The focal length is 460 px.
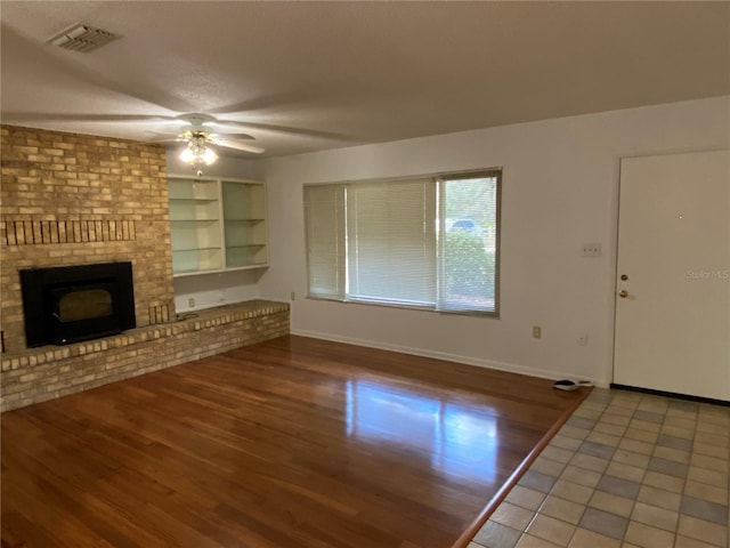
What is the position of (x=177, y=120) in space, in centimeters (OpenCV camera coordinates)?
(-153, -125, 375)

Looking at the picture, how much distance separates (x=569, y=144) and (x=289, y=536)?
3667 millimetres

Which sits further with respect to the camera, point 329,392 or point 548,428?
point 329,392

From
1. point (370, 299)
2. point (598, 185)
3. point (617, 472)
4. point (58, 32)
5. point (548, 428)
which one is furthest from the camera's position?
point (370, 299)

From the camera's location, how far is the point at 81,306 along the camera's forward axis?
4371mm

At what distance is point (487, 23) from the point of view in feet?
6.79

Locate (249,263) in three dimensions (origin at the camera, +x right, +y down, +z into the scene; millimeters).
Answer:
(-1577, -148, 6277)

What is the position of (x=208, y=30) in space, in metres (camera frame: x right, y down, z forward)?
(-0.72, -1.11, 2.10)

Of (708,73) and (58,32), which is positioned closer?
(58,32)

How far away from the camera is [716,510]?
2289mm

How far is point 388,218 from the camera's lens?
5203mm

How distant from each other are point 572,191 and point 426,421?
235 cm

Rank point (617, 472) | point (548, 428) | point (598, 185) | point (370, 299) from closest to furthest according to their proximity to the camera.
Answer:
point (617, 472) < point (548, 428) < point (598, 185) < point (370, 299)

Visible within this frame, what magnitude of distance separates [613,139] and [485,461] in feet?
9.14

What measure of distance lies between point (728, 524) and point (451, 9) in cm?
268

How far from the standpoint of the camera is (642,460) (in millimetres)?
2783

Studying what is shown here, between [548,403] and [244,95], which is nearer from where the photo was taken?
[244,95]

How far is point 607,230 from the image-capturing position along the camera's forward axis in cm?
390

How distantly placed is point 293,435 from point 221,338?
248 centimetres

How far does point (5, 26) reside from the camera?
2.02m

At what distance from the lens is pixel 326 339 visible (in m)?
5.85

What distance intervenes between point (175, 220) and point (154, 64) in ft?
10.6

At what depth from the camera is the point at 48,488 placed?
260 centimetres
